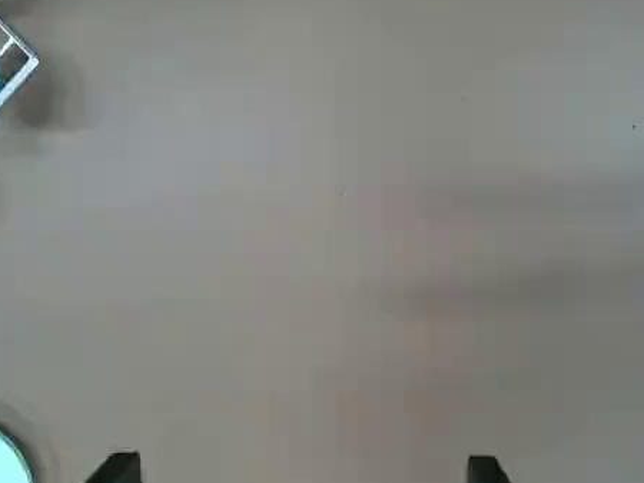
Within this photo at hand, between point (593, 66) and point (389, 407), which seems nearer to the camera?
point (593, 66)

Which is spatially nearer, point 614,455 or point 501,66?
point 501,66

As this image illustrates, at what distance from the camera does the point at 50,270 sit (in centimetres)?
60.9

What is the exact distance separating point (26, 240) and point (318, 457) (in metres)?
0.402

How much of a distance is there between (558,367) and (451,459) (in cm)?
15.9

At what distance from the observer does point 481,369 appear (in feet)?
1.963

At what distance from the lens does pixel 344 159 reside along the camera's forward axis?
57.8 centimetres

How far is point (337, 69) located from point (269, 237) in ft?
0.603

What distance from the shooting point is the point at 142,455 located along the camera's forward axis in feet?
2.075

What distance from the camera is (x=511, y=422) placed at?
23.80 inches

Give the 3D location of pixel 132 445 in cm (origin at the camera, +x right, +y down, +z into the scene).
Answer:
(-22.0, 23.6, 63.1)

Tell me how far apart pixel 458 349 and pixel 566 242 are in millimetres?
160

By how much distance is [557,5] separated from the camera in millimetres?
549

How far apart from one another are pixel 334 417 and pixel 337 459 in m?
0.052

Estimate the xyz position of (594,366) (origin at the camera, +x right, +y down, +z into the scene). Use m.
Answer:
(0.300, 0.138, 0.592)

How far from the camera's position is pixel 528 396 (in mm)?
600

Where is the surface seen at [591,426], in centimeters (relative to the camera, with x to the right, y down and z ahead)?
(30.4, 20.8, 60.1)

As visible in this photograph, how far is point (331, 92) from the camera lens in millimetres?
570

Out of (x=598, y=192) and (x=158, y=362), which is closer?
(x=598, y=192)

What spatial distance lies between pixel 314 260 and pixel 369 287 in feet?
0.218

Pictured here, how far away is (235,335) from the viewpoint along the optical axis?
608 mm
